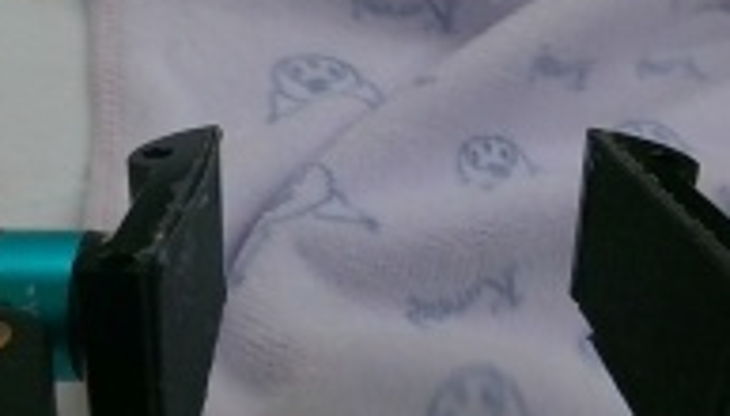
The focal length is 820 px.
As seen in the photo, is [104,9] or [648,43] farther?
[648,43]

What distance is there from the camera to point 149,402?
7.3 centimetres

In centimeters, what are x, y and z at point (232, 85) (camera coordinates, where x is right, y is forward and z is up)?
(-3.0, 18.3, 2.8)

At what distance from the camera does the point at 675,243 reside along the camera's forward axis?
0.267 feet

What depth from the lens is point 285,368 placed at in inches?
4.83

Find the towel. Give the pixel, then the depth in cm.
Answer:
[656,24], 22.5 cm

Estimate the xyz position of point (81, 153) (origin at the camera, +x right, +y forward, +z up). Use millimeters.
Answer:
(-57, 161, 11)

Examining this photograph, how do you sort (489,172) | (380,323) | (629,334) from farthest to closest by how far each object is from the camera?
(489,172)
(380,323)
(629,334)

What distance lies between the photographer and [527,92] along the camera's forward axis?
19.5cm

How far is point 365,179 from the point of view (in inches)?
6.60

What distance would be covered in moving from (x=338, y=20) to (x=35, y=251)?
0.140 m

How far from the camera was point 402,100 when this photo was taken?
18.0 centimetres

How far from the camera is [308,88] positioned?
7.41 inches

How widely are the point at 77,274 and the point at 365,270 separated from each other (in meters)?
0.079

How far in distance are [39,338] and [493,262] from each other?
0.107 meters

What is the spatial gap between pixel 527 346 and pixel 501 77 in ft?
0.235

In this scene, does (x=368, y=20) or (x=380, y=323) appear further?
(x=368, y=20)

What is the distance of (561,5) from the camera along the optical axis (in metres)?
0.210
